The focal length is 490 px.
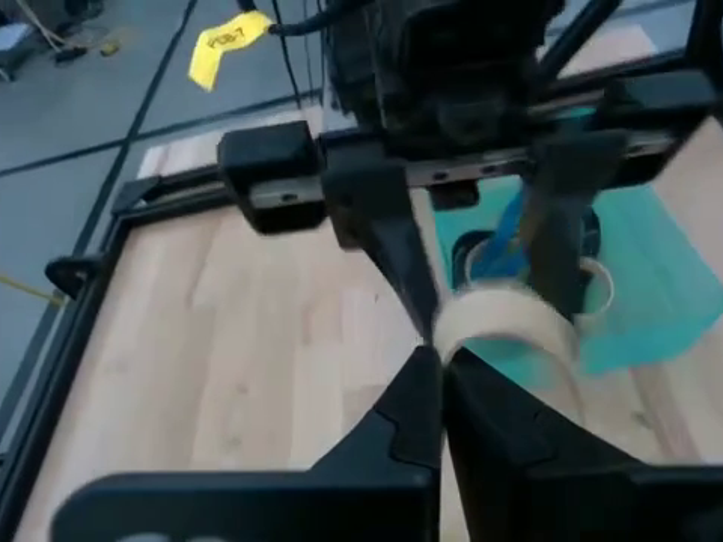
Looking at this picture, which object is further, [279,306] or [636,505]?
[279,306]

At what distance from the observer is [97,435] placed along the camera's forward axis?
47.6 cm

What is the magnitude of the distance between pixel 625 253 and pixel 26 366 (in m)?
2.06

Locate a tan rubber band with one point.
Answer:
[511, 319]

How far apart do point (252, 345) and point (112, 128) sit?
2.75 meters

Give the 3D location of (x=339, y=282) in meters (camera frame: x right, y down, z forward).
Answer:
(-0.022, 0.012, 0.507)

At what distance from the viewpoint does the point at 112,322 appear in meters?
0.57

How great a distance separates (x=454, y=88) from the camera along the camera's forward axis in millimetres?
177

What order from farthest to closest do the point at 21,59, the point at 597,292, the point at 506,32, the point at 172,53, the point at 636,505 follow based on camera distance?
1. the point at 21,59
2. the point at 172,53
3. the point at 597,292
4. the point at 506,32
5. the point at 636,505

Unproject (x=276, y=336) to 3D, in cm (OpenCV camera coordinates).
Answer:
(-8.3, 6.5, 48.7)

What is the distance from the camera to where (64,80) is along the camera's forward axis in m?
3.40

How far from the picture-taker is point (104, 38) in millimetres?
3664

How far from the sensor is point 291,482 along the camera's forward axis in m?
0.04

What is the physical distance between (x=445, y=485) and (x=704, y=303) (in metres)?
0.23

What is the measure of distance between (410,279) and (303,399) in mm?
300

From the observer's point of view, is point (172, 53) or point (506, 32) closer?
point (506, 32)

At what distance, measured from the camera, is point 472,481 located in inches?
3.09

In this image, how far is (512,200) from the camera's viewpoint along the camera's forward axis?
49.8cm
